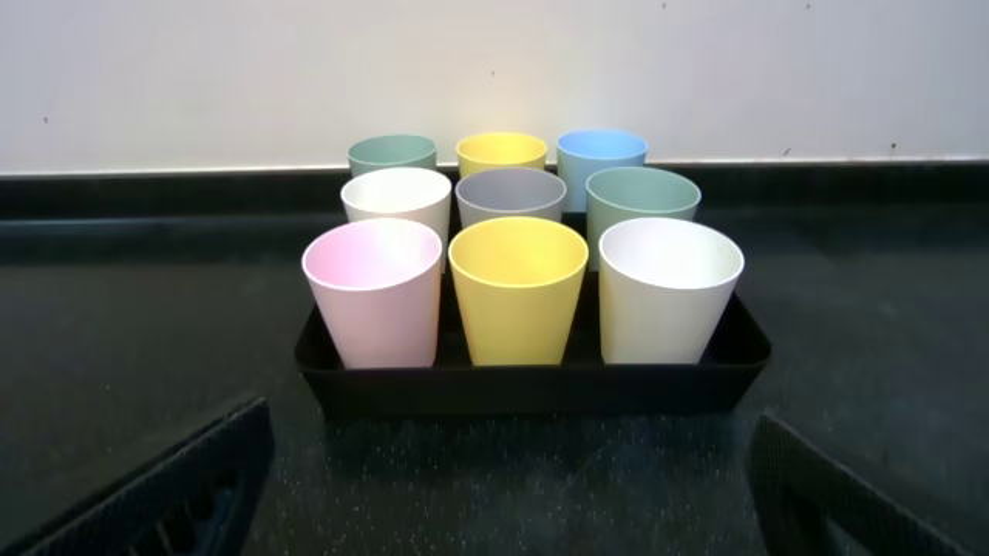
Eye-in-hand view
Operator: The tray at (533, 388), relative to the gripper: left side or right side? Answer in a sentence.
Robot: Relative to my fingers, the tray at (533, 388) is on my right.
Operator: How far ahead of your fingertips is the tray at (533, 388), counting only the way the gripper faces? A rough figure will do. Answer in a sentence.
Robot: Along the tool axis, the tray at (533, 388) sits beyond the tool tip by 15 cm.
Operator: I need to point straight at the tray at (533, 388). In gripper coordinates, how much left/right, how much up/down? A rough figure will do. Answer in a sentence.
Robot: The sideways and vertical offset from the gripper's axis to the tray at (533, 388) is 2 cm right and 10 cm down.
